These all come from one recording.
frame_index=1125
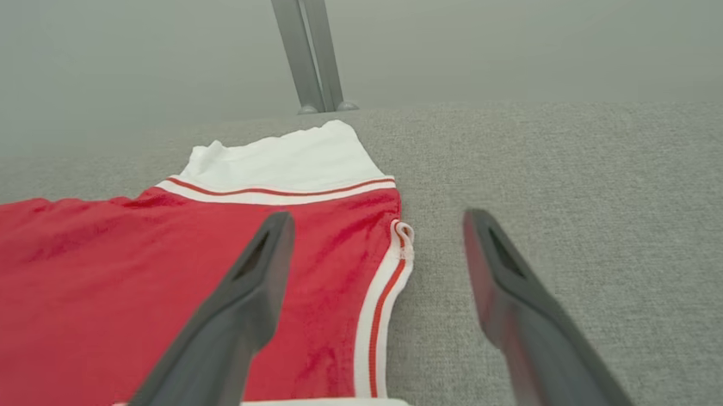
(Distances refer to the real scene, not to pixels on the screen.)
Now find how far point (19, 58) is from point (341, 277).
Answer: Somewhere around 0.830 meters.
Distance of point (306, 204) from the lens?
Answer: The depth is 0.260 meters.
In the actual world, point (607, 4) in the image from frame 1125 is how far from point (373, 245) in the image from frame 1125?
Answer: Roughly 0.556 meters.
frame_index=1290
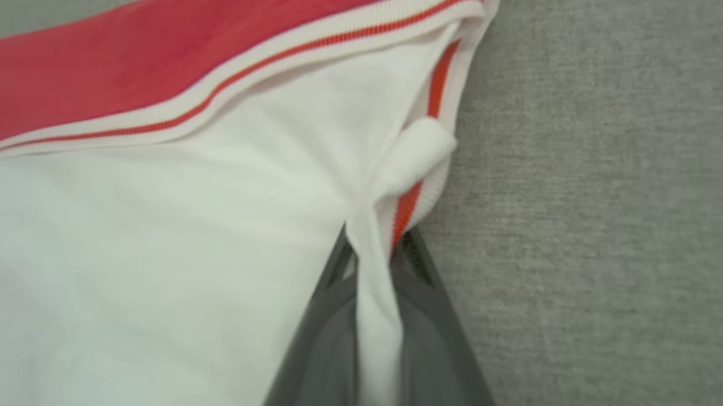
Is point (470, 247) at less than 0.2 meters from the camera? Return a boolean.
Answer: True
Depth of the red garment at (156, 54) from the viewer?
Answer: Estimated at 0.143 meters.
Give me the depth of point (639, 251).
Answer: Close to 0.087 meters.
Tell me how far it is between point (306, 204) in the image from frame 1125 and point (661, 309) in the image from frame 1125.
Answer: I get 0.185 meters.
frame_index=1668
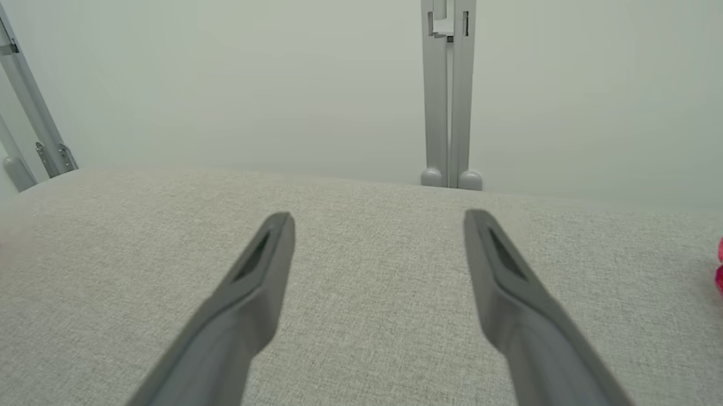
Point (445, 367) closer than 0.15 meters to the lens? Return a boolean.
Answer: False
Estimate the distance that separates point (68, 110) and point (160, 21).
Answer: Close to 0.429 meters.
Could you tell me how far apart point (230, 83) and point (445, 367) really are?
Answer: The distance is about 0.723 meters.
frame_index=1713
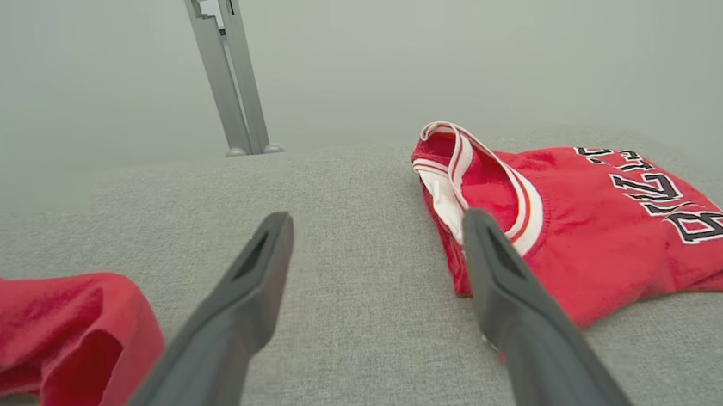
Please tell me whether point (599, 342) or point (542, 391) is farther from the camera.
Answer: point (599, 342)
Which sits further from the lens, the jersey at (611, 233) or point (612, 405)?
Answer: The jersey at (611, 233) is the farther one.
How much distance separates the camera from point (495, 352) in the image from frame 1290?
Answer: About 0.086 meters.
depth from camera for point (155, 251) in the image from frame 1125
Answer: I'd estimate 0.254 meters.
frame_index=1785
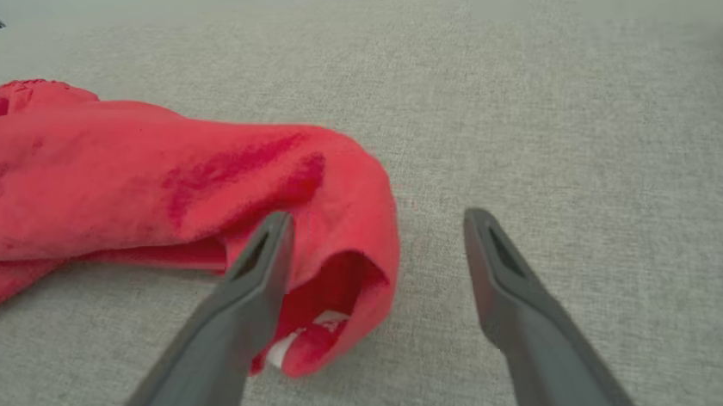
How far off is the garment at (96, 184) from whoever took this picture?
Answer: I'd estimate 0.149 meters.
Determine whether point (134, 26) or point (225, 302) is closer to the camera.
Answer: Point (225, 302) is closer to the camera.
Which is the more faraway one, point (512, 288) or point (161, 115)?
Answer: Point (161, 115) lies farther out.
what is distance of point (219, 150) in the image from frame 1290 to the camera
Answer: Around 0.116 meters.
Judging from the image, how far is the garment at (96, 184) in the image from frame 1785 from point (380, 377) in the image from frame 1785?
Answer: It comes to 0.121 meters.
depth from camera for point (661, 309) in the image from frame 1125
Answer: Depth: 0.180 meters.
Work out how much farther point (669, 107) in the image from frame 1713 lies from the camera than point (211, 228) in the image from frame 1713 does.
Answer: 0.418 meters.
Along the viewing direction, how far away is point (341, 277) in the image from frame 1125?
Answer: Looks like 0.206 meters.
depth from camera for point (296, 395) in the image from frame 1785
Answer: 0.151 meters, roughly.
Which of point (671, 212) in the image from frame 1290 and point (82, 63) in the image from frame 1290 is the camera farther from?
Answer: Point (82, 63) in the image from frame 1290, by depth.
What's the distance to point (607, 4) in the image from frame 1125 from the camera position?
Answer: About 0.559 meters from the camera.
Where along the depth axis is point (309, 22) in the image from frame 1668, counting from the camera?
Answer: Around 0.701 meters.
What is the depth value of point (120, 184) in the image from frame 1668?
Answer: It's roughly 0.540 meters from the lens.
